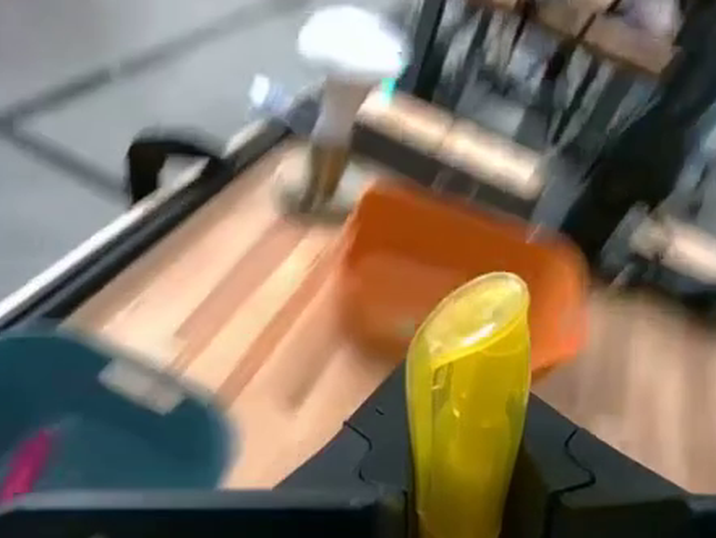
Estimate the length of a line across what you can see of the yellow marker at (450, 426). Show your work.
Physical span ≈ 1.6 cm
Edge pixels: (409, 426), (524, 426)
Span in pixels = 524 - 409 = 115 px
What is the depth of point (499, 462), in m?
0.07
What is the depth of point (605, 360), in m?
0.52
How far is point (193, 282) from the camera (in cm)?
43.7
